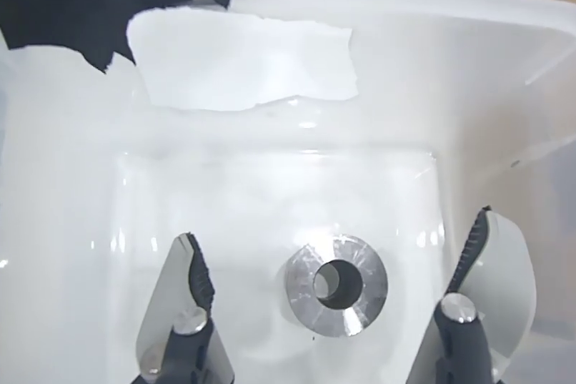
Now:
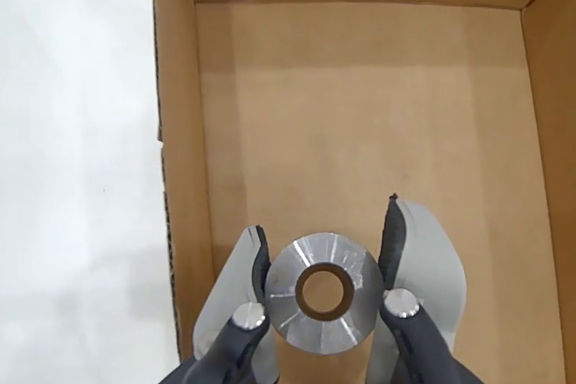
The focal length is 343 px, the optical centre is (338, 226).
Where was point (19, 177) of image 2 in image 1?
out of view
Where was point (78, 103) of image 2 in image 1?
out of view
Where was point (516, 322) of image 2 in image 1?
out of view
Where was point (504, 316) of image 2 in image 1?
out of view
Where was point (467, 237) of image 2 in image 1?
out of view
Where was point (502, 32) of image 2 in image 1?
out of view
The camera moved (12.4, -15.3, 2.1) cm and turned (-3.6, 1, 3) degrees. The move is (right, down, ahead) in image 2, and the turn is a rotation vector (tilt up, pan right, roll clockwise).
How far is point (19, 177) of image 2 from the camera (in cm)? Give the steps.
Same point in image 1: out of view, so can't triangulate
Estimated depth ≈ 16.6 cm
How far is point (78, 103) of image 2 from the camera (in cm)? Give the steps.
Same point in image 1: out of view, so can't triangulate
Estimated depth ≈ 17.3 cm
